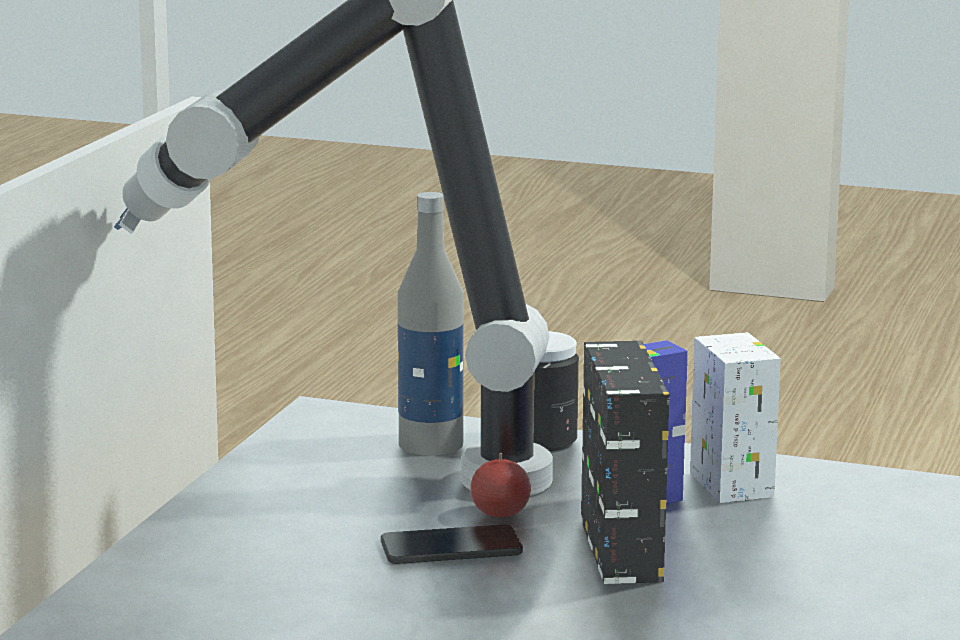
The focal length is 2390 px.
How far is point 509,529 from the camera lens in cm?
252.9

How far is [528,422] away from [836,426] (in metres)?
2.597

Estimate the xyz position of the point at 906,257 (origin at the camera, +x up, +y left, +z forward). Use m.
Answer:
(0.167, -1.142, 6.385)

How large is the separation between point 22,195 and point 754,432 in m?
0.827

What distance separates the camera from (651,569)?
2414mm

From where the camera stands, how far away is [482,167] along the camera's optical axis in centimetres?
255.7

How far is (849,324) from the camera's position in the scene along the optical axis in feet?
19.096

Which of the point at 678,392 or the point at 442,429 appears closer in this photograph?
the point at 678,392

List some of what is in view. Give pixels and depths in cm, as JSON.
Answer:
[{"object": "bottle", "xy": [430, 341], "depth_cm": 271.9}]

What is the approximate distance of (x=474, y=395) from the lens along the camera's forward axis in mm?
5313

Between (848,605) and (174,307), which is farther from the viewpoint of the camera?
(174,307)

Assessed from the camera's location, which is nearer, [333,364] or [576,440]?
[576,440]

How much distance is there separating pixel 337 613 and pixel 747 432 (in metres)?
0.532

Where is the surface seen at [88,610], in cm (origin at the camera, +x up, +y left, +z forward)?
(-28.6, 38.6, 234.9)

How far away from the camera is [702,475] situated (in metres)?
2.670

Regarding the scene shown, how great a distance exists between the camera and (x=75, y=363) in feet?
8.662

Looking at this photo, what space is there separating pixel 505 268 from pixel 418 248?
6.57 inches

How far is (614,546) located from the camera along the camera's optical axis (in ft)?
7.882
